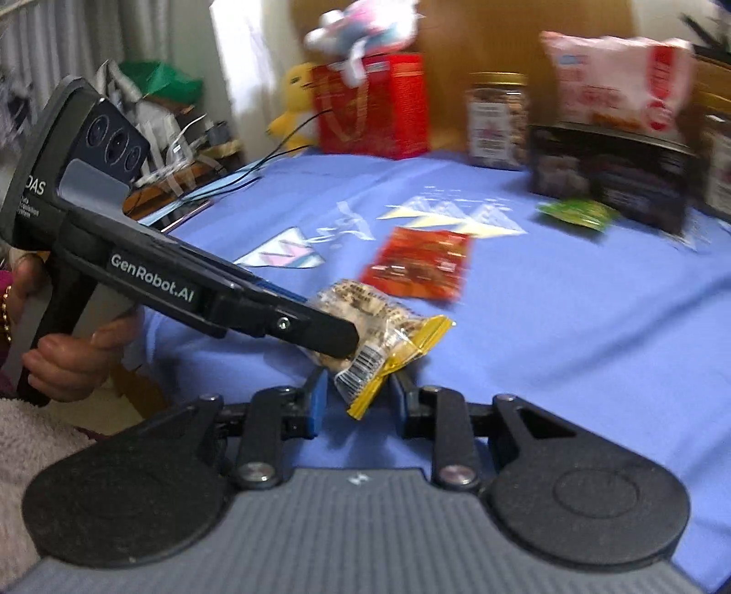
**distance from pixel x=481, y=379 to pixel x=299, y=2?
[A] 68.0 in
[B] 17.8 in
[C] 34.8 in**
C

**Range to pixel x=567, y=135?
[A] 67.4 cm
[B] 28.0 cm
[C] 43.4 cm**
B

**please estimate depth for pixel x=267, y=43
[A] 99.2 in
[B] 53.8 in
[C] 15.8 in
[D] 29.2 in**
D

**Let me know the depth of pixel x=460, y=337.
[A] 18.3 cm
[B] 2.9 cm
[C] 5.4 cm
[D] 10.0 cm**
A

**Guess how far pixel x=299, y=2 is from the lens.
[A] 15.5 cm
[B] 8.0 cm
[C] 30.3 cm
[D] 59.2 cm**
D

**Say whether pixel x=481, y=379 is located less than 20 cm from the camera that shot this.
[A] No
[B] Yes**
B

